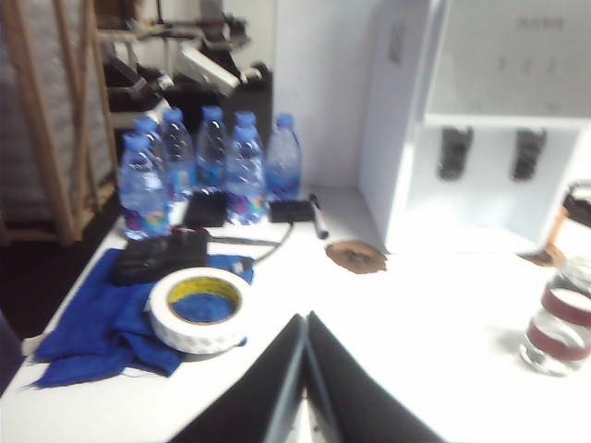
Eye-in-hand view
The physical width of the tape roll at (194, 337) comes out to 10.7 cm.
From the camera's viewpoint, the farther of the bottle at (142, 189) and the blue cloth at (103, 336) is the bottle.
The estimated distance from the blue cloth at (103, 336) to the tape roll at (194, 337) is 11.8 cm.
